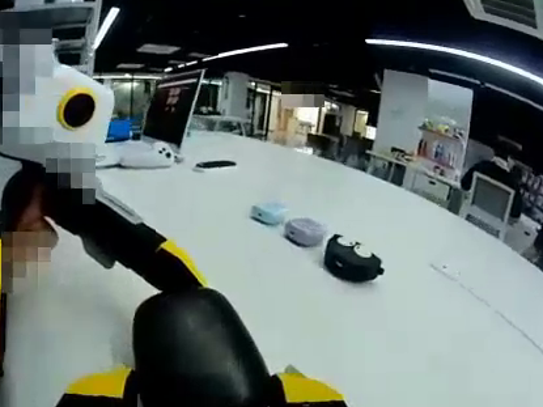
Out of the table @ 428,344 and the spot at 223,157, the one further from the camera is the spot at 223,157.
A straight line from the table @ 428,344 to the monitor @ 172,109 would be 81.5 centimeters long.
The case @ 199,361 has a depth from the camera of 9.2 centimeters.
The scene depth at the monitor @ 172,109 is 75.7 centimeters.
Out of the spot at 369,322 and the spot at 376,115, closest to the camera is the spot at 369,322.
